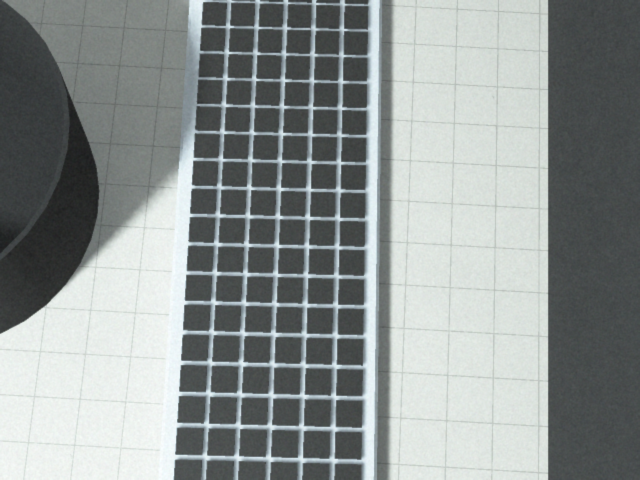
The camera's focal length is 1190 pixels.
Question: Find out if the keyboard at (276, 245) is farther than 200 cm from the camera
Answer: No

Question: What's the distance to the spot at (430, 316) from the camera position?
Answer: The z-distance from the camera to the spot at (430, 316) is 75 cm.

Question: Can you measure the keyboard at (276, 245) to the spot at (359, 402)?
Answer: The distance separating the keyboard at (276, 245) and the spot at (359, 402) is roughly 11 cm.

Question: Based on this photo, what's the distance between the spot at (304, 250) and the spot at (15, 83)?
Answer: A string stretched from the spot at (304, 250) to the spot at (15, 83) would measure 23 cm.

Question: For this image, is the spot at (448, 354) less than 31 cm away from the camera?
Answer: No

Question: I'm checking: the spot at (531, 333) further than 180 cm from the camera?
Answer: No

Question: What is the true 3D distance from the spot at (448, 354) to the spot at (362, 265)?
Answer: The 3D distance between the spot at (448, 354) and the spot at (362, 265) comes to 8 cm.

